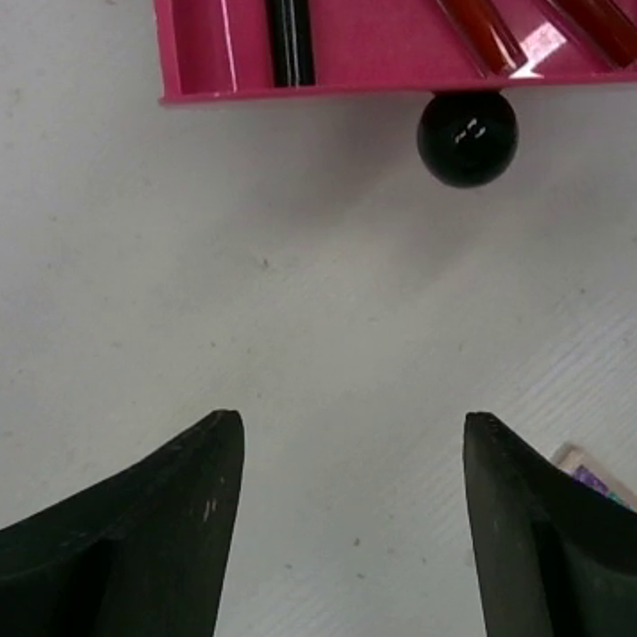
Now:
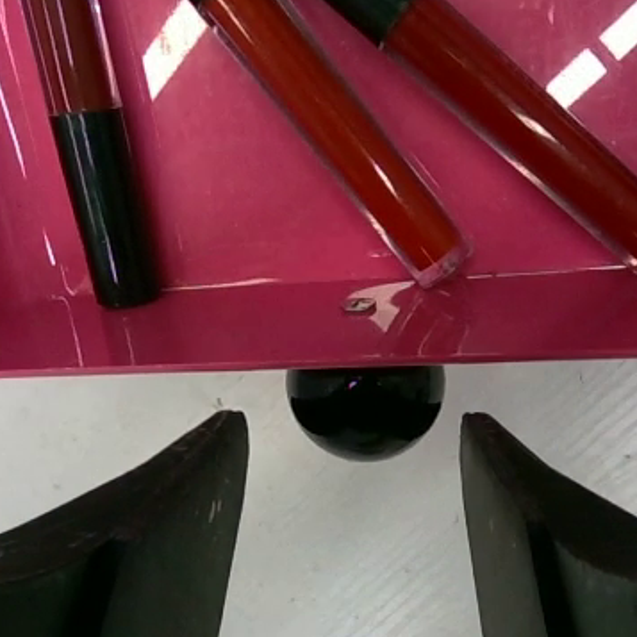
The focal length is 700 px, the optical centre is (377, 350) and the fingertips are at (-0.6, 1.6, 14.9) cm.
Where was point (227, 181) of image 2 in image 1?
[365, 16]
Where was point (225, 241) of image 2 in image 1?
[360, 58]
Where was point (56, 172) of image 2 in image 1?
[255, 3]
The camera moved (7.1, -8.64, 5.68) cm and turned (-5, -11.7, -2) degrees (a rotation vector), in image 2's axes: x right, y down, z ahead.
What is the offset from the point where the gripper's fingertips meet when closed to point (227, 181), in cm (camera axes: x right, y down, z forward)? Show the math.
Same point in image 1: (365, 16)
Lens distortion: small
Corrected for the turn = (365, 16) rotated by (5, 11.7, 2) degrees = (526, -68)
Shift in x = 526 − 227 = 299 px
Pixels from centre = 526 − 377 = 149 px
Depth = (focal length × move right − pixels from centre × move ahead) / shift = (700 × 7.1 − 149 × 5.68) / 299 = (4970 − 846.32) / 299 = 4123.68 / 299 = 13.8 cm
Right of the camera = (x − centre x) × depth / focal length = (227 − 377) × 13.8 / 700 = -3.0 cm
Down from the camera = (y − centre y) × depth / focal length = (181 − 350) × 13.8 / 700 = -3.3 cm
From the fingertips = (right, down, depth) − fingertips = (-3.0, -3.3, 13.8) − (-0.6, 1.6, 14.9) = (-2.4, -4.9, -1.1) cm
Would closing now pinch that exact spot? no
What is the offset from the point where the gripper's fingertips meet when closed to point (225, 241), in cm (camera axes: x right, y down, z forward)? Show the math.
Same point in image 1: (360, 58)
Lens distortion: small
Corrected for the turn = (360, 58) rotated by (5, 11.7, 2) degrees = (519, -21)
Shift in x = 519 − 225 = 294 px
Pixels from centre = 519 − 377 = 142 px
Depth = (focal length × move right − pixels from centre × move ahead) / shift = (700 × 7.1 − 142 × 5.68) / 294 = (4970 − 806.56) / 294 = 4163.44 / 294 = 14.2 cm
Right of the camera = (x − centre x) × depth / focal length = (225 − 377) × 14.2 / 700 = -3.1 cm
Down from the camera = (y − centre y) × depth / focal length = (241 − 350) × 14.2 / 700 = -2.2 cm
From the fingertips = (right, down, depth) − fingertips = (-3.1, -2.2, 14.2) − (-0.6, 1.6, 14.9) = (-2.5, -3.8, -0.7) cm
Would closing now pinch that exact spot? no
